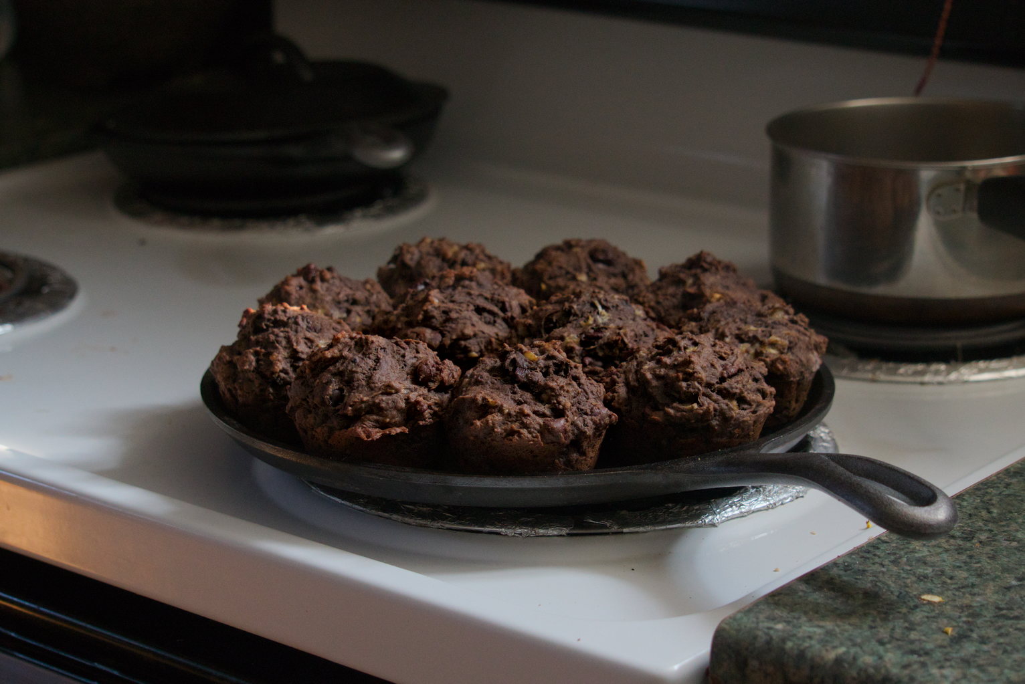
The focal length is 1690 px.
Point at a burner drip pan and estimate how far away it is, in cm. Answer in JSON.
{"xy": [595, 515], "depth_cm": 71.3}
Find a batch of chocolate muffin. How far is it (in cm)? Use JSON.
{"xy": [518, 360], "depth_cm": 71.2}
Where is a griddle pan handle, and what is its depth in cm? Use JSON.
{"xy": [850, 487], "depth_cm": 64.1}
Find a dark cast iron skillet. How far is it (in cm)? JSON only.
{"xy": [645, 479], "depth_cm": 68.8}
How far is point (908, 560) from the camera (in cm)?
66.8
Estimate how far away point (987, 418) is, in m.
0.834
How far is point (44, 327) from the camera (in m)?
0.976
